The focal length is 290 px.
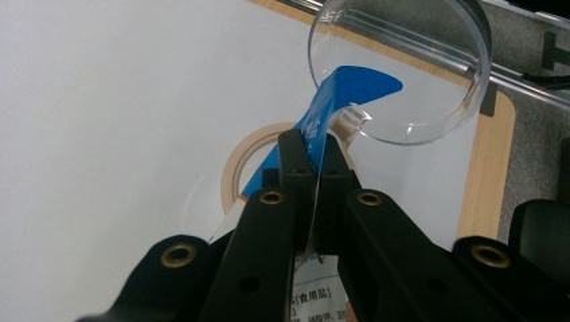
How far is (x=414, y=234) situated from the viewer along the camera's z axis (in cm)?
6.4

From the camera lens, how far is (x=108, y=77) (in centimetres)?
27.3

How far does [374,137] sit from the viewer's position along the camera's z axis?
15.3cm

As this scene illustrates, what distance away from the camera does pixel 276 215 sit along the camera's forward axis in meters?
0.07

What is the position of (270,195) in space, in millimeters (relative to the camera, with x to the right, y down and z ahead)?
(-4, 9, 81)

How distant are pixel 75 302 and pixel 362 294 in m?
0.24

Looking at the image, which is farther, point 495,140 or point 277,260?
point 495,140

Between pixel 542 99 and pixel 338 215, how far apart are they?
144.0cm

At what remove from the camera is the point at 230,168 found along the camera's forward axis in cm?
16.4

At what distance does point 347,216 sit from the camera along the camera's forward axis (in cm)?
7.5

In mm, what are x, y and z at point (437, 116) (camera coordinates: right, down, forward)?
(72, -21, 137)

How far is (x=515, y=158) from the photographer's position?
40.42 inches

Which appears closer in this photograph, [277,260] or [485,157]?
[277,260]

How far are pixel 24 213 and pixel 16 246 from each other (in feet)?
0.08

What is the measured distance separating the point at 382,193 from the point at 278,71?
23.8 centimetres

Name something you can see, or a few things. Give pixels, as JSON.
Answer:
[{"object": "white-and-blue packet", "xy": [326, 99]}, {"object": "clear round dish", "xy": [430, 81]}]

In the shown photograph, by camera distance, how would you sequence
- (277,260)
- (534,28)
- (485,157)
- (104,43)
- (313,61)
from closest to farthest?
(277,260), (313,61), (104,43), (485,157), (534,28)

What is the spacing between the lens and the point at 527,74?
1.11 metres
